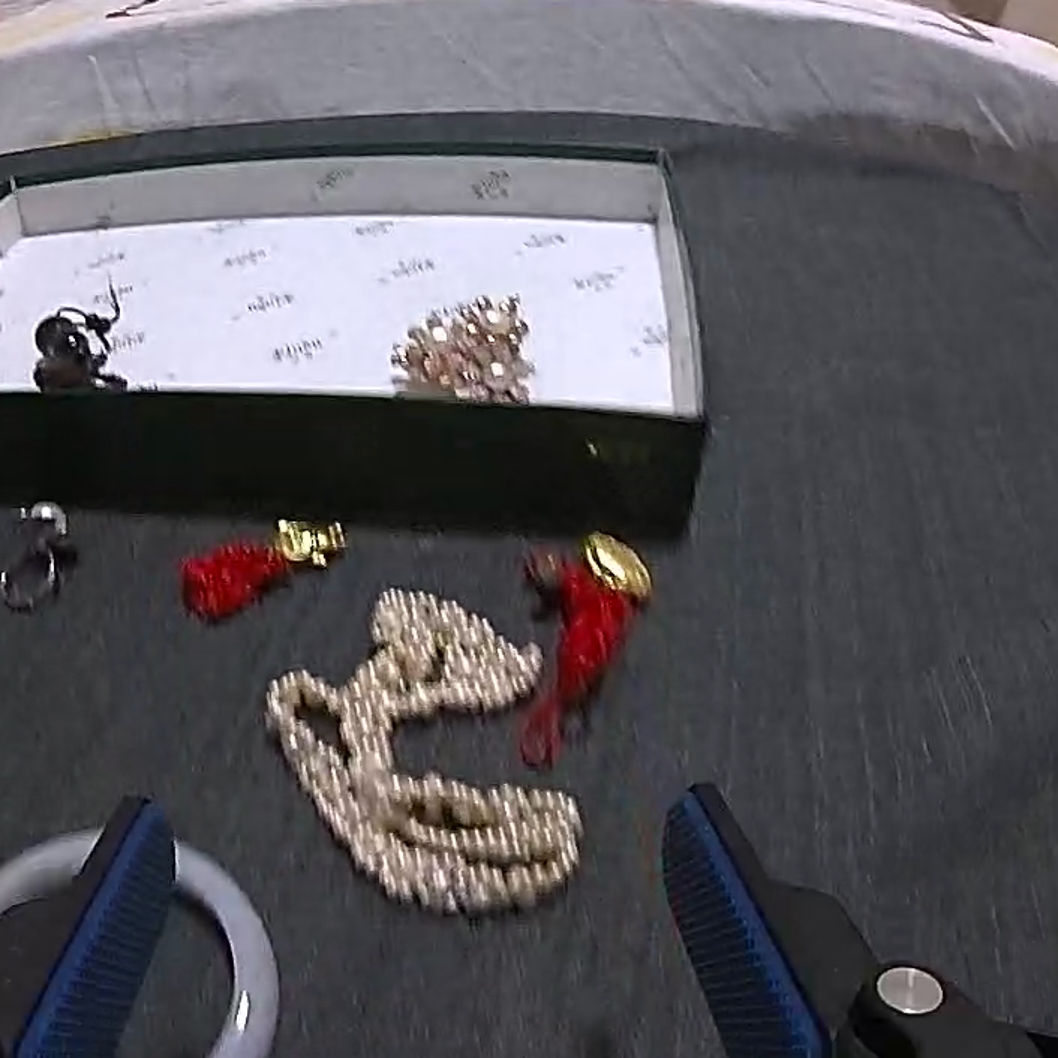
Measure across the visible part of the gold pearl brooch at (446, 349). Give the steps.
Real span ≈ 4.2 cm
Edges: (393, 349), (526, 349)
Span in the image = 526 - 393 = 133 px
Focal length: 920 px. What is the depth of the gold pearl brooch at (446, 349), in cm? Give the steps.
Distance from the camera = focal length · real span / span in the image = 920 · 4.2 / 133 = 29.1 cm
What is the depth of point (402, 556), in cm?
23.4
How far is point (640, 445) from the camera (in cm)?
22.2
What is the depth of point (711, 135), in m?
0.507
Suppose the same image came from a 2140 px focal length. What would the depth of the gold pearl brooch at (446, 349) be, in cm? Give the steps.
Distance from the camera = focal length · real span / span in the image = 2140 · 4.2 / 133 = 67.6 cm
